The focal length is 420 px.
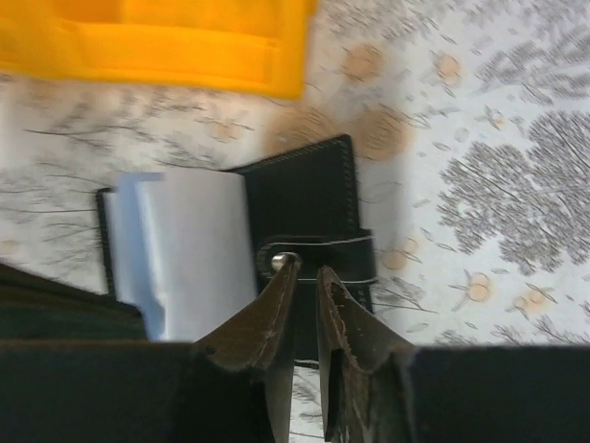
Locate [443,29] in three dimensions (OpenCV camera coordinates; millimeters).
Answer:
(79, -102, 218)

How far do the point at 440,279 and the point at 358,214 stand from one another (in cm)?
5.6

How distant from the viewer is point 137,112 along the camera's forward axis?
23.6cm

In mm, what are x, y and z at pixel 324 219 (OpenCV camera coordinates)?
(15, -1, 217)

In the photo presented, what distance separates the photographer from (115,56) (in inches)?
7.74

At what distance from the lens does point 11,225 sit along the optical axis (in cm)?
24.4

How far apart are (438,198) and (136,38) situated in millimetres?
166

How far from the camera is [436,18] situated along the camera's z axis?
8.60 inches

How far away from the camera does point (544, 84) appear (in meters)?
0.21

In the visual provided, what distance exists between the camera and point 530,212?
0.21 m

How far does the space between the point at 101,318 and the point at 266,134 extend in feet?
0.42

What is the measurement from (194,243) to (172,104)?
9.1 cm

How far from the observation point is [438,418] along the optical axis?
0.098 feet

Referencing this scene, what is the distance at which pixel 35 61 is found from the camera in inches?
8.02

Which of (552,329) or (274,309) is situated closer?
(274,309)

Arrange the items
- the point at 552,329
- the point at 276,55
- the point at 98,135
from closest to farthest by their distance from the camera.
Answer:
the point at 276,55 → the point at 552,329 → the point at 98,135

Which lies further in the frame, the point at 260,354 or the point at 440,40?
the point at 440,40

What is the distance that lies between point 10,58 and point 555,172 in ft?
0.93

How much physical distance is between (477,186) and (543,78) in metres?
0.07

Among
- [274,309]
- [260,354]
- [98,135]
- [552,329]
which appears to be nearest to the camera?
[260,354]

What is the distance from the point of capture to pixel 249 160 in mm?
229

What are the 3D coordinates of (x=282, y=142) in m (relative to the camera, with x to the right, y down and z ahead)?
(-0.007, -0.043, 0.227)

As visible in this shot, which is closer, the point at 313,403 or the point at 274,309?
the point at 274,309
